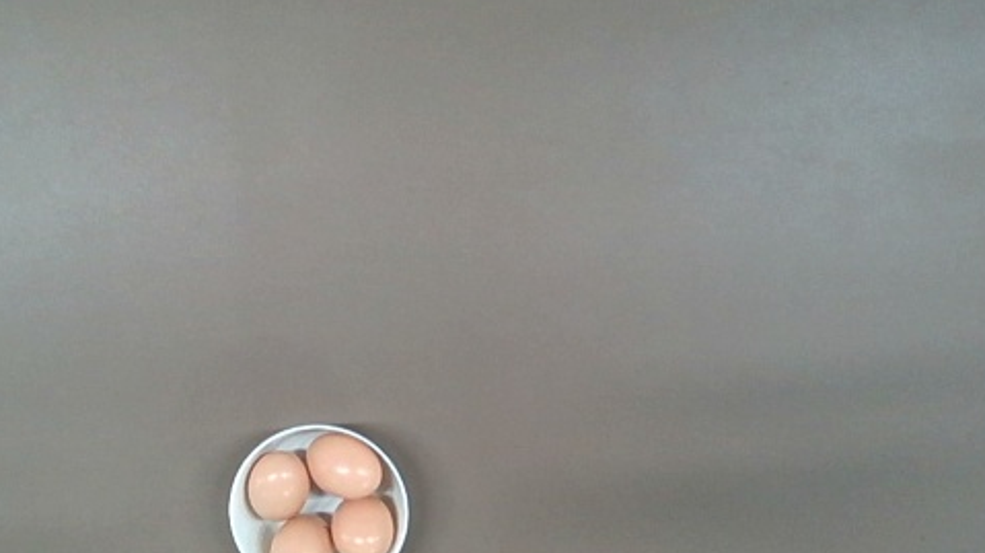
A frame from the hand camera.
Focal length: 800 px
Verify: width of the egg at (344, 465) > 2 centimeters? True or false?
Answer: true
